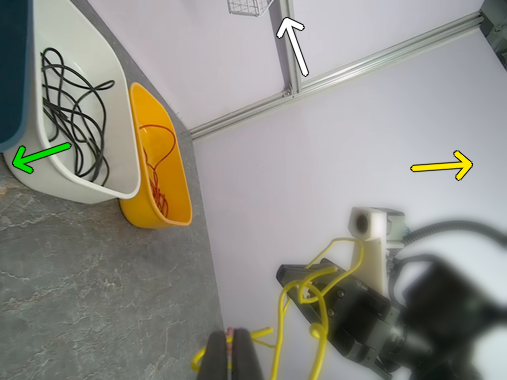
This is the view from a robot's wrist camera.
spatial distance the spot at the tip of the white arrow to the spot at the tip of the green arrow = 26.2 in
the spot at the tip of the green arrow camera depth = 9.8 in
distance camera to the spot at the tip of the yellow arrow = 32.3 in
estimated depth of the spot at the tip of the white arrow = 27.8 in
